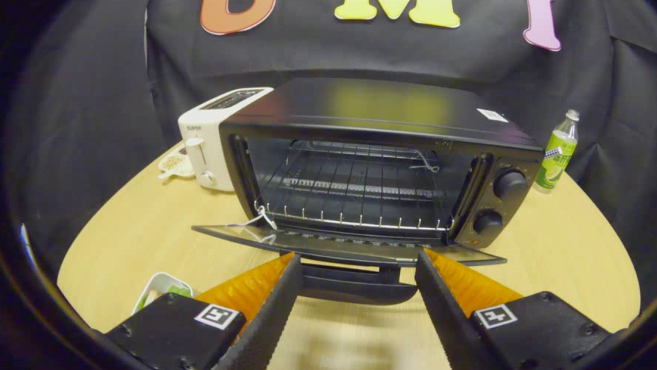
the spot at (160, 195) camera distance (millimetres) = 395
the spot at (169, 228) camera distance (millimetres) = 326
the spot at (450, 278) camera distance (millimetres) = 103
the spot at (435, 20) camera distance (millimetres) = 419
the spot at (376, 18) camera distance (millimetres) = 448
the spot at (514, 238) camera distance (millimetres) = 269
